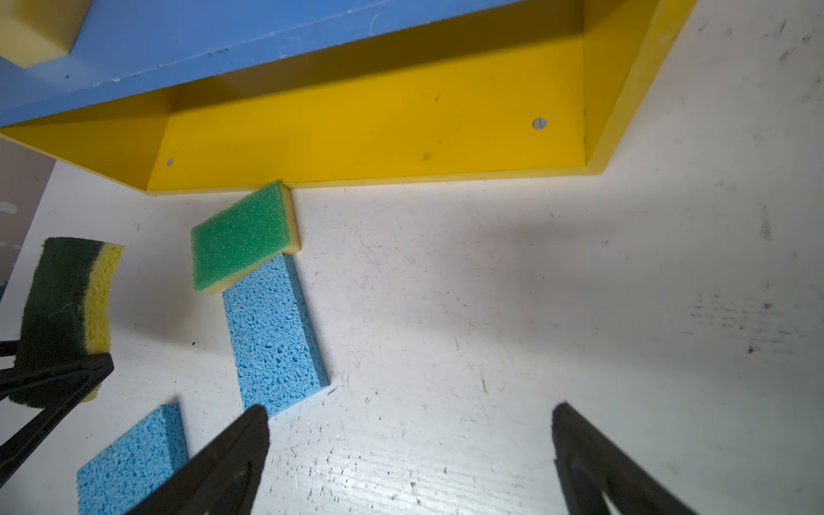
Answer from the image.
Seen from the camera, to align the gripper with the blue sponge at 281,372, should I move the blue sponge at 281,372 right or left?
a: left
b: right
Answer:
b
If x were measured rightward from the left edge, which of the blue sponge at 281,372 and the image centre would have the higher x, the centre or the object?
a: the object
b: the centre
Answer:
b
